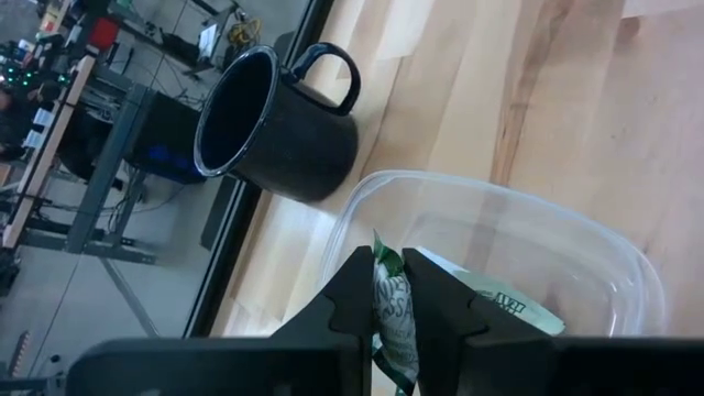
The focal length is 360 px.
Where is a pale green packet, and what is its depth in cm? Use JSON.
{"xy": [514, 301], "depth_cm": 17.2}
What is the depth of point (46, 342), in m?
3.298
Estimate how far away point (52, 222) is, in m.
2.298
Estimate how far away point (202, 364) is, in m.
0.035
